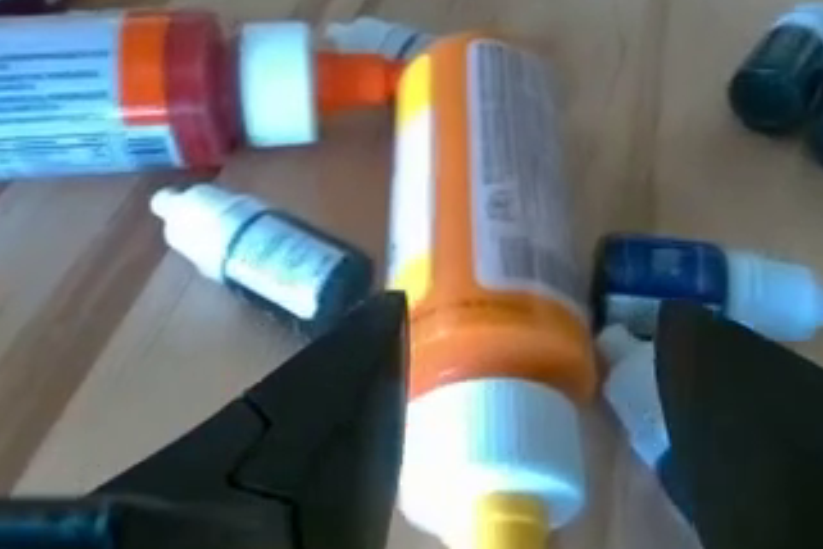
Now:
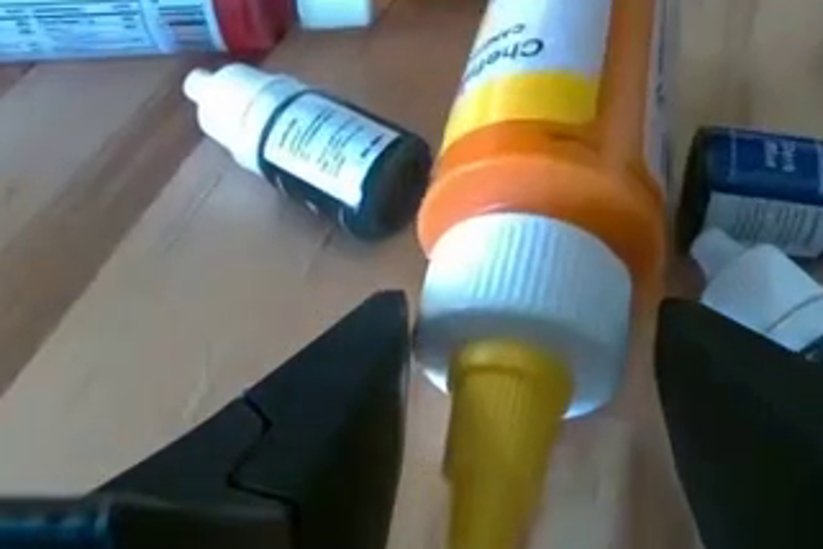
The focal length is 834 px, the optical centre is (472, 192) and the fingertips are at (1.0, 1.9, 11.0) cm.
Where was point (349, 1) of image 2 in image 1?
[296, 126]
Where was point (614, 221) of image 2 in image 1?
[553, 367]
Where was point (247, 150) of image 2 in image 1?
[211, 264]
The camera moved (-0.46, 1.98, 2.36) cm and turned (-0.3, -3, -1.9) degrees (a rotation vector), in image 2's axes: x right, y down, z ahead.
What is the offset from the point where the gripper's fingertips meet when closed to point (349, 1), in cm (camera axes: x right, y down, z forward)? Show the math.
Match in image 1: (296, 126)
Lens distortion: small
With the camera's turn undone = (296, 126) rotated by (0.3, 3, 1.9) degrees = (343, 117)
Shift in y = 117 − 1 = 116 px
Pixels from centre = 117 − 192 = -75 px
Depth = (focal length × move down − pixels from centre × move ahead) ÷ shift = (834 × 1.98 − (-75) × 2.36) ÷ 116 = (1651.32 − (-177)) ÷ 116 = 1828.32 ÷ 116 = 15.8 cm
Right of the camera = (x − centre x) × depth ÷ focal length = (349 − 472) × 15.8 ÷ 834 = -2.3 cm
Down from the camera = (y − centre y) × depth ÷ focal length = (1 − 192) × 15.8 ÷ 834 = -3.6 cm
Offset = (right, down, depth) − fingertips = (-2.3, -3.6, 15.8) − (1.0, 1.9, 11.0) = (-3.3, -5.5, 4.8) cm
Would closing now pinch that exact spot? no
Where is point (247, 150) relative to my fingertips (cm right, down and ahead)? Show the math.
Match in image 1: (211, 264)
Lens distortion: small
With the camera's turn undone = (211, 264) rotated by (0.3, 3, 1.9) degrees = (256, 251)
Shift in y = 251 − 150 = 101 px
Pixels from centre = 251 − 192 = 59 px
Depth = (focal length × move down − pixels from centre × move ahead) ÷ shift = (834 × 1.98 − 59 × 2.36) ÷ 101 = (1651.32 − 139.24) ÷ 101 = 1512.08 ÷ 101 = 15.0 cm
Right of the camera = (x − centre x) × depth ÷ focal length = (247 − 472) × 15.0 ÷ 834 = -4.0 cm
Down from the camera = (y − centre y) × depth ÷ focal length = (150 − 192) × 15.0 ÷ 834 = -0.8 cm
Offset = (right, down, depth) − fingertips = (-4.0, -0.8, 15.0) − (1.0, 1.9, 11.0) = (-5.0, -2.7, 4.0) cm
Would closing now pinch that exact spot? no
